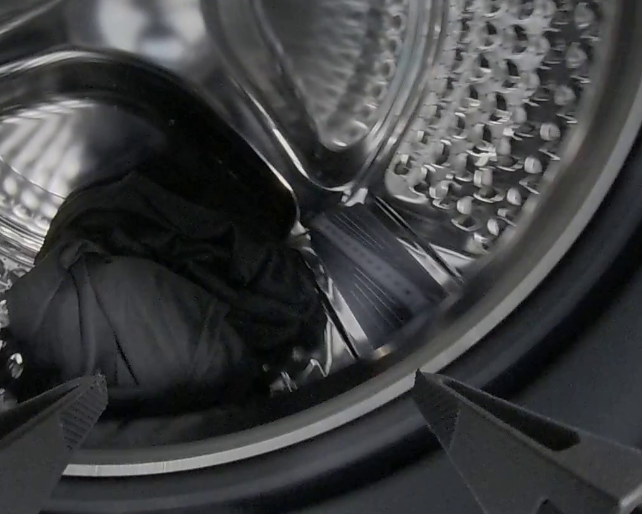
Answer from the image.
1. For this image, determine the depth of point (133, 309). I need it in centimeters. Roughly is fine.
Somewhere near 20cm.
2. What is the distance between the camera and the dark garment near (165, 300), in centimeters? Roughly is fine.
Somewhere near 21cm.
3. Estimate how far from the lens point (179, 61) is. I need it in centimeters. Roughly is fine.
Roughly 19cm from the viewpoint.
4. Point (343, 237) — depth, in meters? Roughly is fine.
I'd estimate 0.30m.
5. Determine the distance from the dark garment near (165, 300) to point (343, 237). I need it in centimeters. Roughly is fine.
Around 16cm.
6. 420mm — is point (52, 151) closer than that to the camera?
Yes
